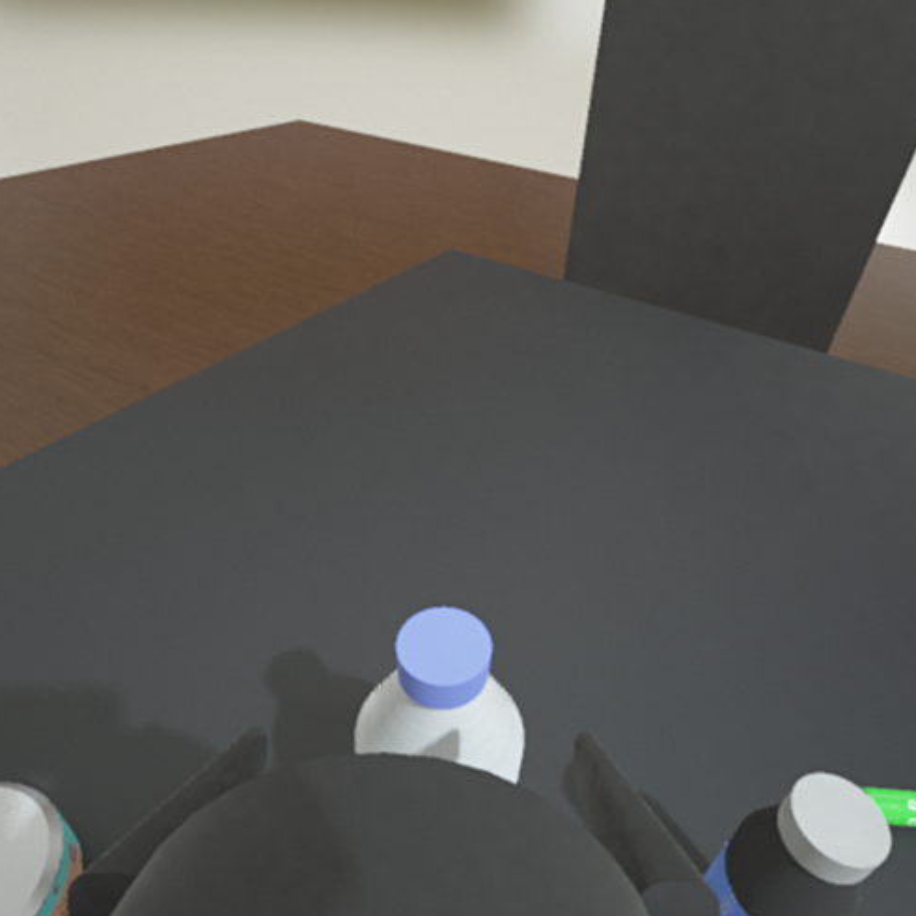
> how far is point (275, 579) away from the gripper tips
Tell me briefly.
0.319 meters in a straight line.
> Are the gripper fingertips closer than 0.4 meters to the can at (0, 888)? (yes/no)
yes
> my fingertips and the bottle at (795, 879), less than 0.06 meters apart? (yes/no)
no
